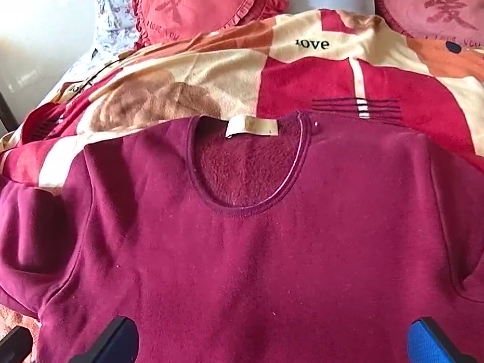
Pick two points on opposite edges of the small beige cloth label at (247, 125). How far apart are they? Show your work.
True size: about 4.9 cm
Opposite edges: (227, 126), (278, 125)
Apparent size = sqrt((278 - 227)^2 + (126 - 125)^2) = 51 px
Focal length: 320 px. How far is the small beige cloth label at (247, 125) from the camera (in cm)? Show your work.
Distance = focal length * true size / apparent size = 320 * 4.9 / 51 = 30.7 cm
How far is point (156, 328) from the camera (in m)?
0.229
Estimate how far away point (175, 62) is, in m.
0.404
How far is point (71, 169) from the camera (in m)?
0.285
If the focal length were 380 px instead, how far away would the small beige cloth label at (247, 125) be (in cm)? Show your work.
Distance = focal length * true size / apparent size = 380 * 4.9 / 51 = 36.5 cm
